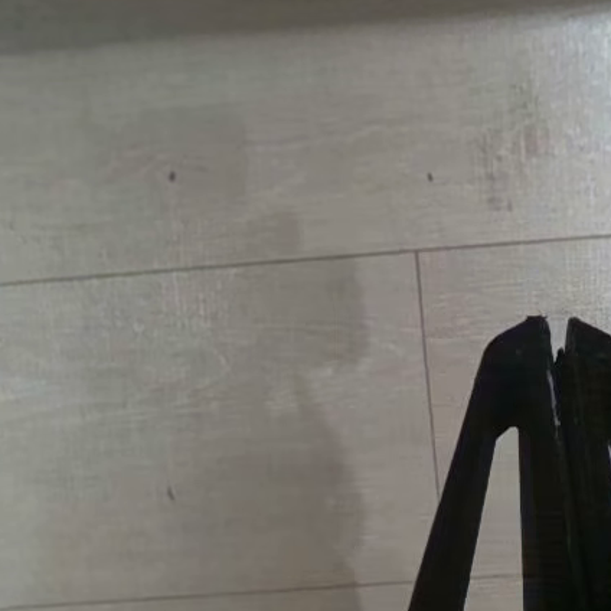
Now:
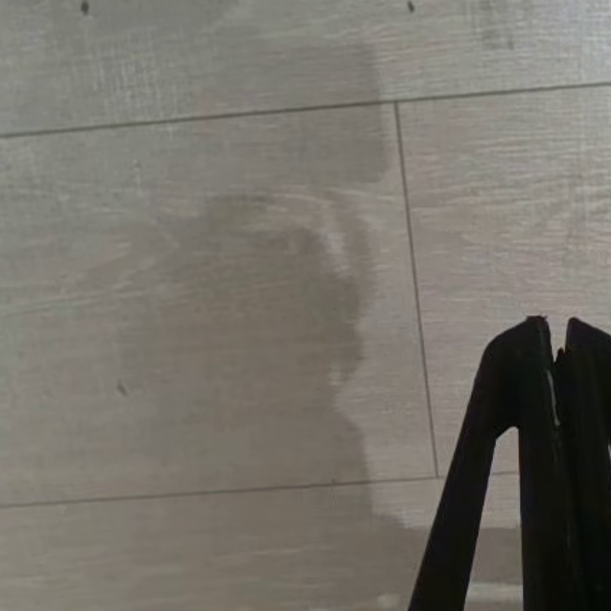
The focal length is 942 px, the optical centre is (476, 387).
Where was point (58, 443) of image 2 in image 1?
[109, 544]
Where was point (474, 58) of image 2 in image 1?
[480, 217]
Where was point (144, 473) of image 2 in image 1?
[184, 574]
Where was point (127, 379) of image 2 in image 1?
[177, 486]
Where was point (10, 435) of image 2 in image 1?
[68, 537]
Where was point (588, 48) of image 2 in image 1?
[571, 209]
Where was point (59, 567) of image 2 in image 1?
out of view
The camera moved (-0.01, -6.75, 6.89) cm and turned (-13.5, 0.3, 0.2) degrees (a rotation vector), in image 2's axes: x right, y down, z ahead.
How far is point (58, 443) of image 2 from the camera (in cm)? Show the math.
Match in image 1: (109, 544)
Lens distortion: small
Without the rotation = (109, 544) rotated by (13.5, -0.3, -0.2) degrees = (108, 322)
Shift in y = 322 − 443 = -121 px
Pixels from centre = 322 − 387 = -65 px
Depth = (focal length × move down − pixels from centre × move ahead) / shift = (942 × (-6.75) − (-65) × 6.89) / (-121) = (-6358.5 − (-447.85)) / (-121) = -5910.65 / (-121) = 48.8 cm
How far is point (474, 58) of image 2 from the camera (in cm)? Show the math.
Match in image 1: (480, 217)
Lens distortion: small
Without the rotation = (480, 217) rotated by (13.5, -0.3, -0.2) degrees = (474, -27)
Shift in y = -27 − 58 = -85 px
Pixels from centre = -27 − 387 = -414 px
Depth = (focal length × move down − pixels from centre × move ahead) / shift = (942 × (-6.75) − (-414) × 6.89) / (-85) = (-6358.5 − (-2852.46)) / (-85) = -3506.04 / (-85) = 41.2 cm
